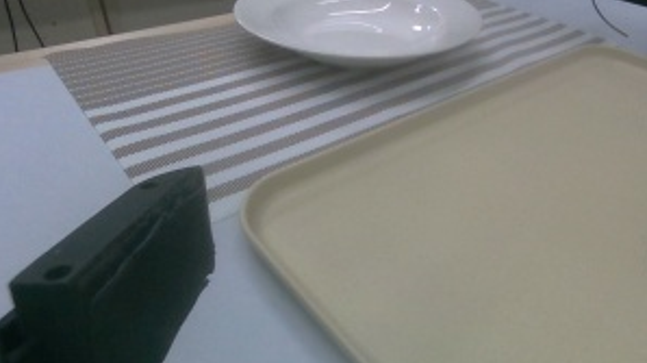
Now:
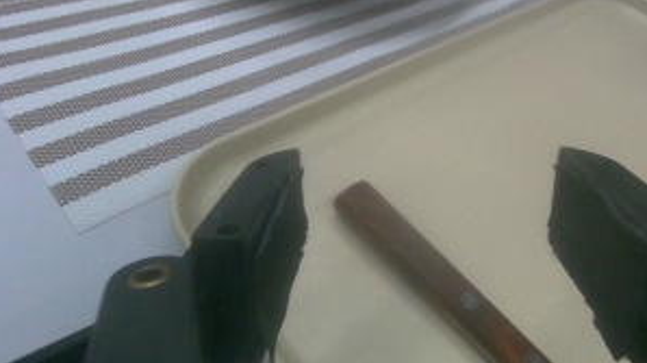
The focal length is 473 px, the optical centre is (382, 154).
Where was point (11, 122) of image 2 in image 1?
[127, 171]
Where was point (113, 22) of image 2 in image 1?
[196, 102]
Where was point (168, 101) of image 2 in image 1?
[237, 152]
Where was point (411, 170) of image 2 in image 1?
[426, 192]
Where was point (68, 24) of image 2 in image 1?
[163, 106]
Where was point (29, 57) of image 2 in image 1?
[137, 129]
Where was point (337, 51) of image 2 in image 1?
[367, 111]
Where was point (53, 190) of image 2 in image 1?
hidden
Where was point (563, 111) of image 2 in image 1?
[559, 145]
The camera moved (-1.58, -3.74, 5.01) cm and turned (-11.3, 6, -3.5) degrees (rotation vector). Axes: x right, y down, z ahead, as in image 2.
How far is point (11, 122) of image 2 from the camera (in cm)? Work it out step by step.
Match in image 1: (127, 171)
Lens distortion: small
Without the rotation = (127, 171) rotated by (11.3, -6, 3.5) degrees = (56, 56)
Disparity in y = 56 − 122 = -66 px
Pixels from centre = 56 − 154 = -98 px
Depth = (focal length × move down − pixels from centre × move ahead) / disparity = (473 × (-3.74) − (-98) × 5.01) / (-66) = (-1769.02 − (-490.98)) / (-66) = -1278.04 / (-66) = 19.4 cm
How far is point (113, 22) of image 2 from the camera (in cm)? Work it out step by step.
Match in image 1: (196, 102)
Lens distortion: small
Without the rotation = (196, 102) rotated by (11.3, -6, 3.5) degrees = (133, -15)
Disparity in y = -15 − 22 = -37 px
Pixels from centre = -15 − 154 = -169 px
Depth = (focal length × move down − pixels from centre × move ahead) / disparity = (473 × (-3.74) − (-169) × 5.01) / (-37) = (-1769.02 − (-846.69)) / (-37) = -922.33 / (-37) = 24.9 cm
